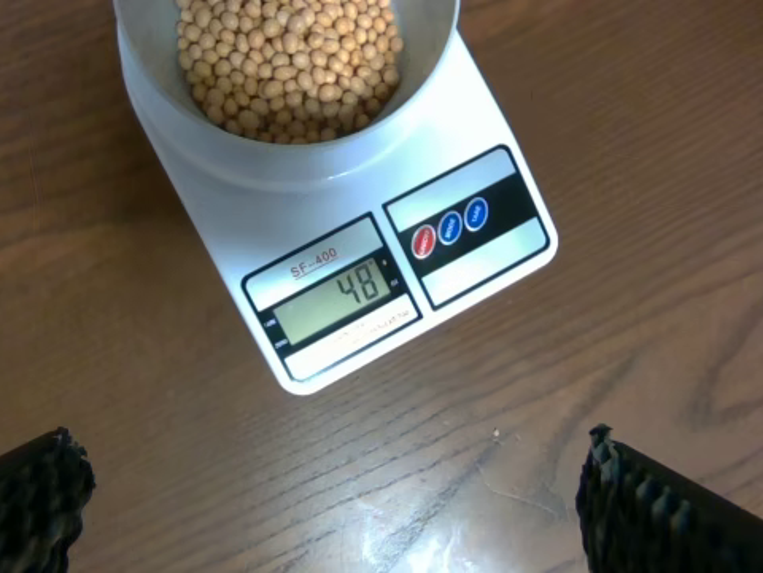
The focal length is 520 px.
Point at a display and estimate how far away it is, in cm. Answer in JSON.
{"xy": [345, 293], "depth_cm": 23.8}
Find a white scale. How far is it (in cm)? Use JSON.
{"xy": [353, 261], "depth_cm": 23.7}
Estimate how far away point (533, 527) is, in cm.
25.8
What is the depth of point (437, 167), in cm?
24.1
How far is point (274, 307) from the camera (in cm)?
23.3
